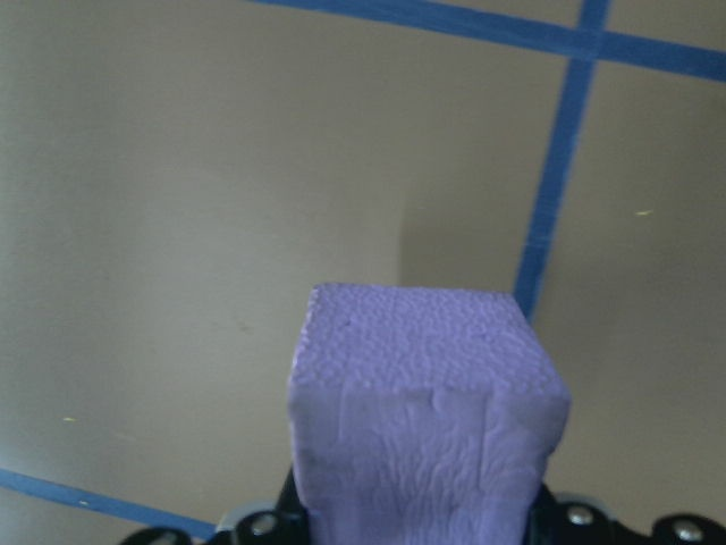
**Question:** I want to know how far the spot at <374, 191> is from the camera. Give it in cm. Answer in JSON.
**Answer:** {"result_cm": 20.7}

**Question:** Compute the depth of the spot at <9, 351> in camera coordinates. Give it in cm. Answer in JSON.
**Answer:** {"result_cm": 24.2}

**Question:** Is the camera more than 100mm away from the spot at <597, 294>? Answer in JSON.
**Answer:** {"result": true}

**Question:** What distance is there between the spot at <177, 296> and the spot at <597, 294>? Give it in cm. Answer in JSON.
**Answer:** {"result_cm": 17.3}

